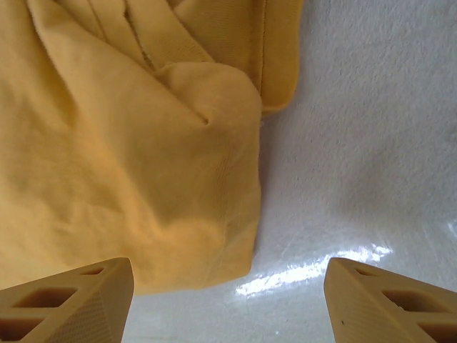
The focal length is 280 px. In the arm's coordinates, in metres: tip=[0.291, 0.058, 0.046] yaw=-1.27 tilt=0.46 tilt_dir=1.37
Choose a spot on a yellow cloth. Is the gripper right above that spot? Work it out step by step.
Yellow cloth: pixel (132, 99)
Spot straight below the gripper: (253, 237)
Offset right in the picture ≈ -0.038 m
Offset up in the picture ≈ 0.056 m
Picture right, in the arm's axes = (cos(yaw), sin(yaw)) = (cos(-1.27), sin(-1.27)) = (0.296, -0.955)
Picture up, in the arm's axes = (-sin(yaw), cos(yaw)) = (0.955, 0.296)
Move = offset right × picture right + offset up × picture up = -0.038 × (0.296, -0.955) + 0.056 × (0.955, 0.296) = (0.042, 0.053) m
New position = tip + move = (0.291, 0.058) + (0.042, 0.053) = (0.333, 0.111) m
Length of the move = √(0.042² + 0.053²) = 0.068 m
Lined up (within 0.02 m)? 0.068 ≥ 0.02, so no
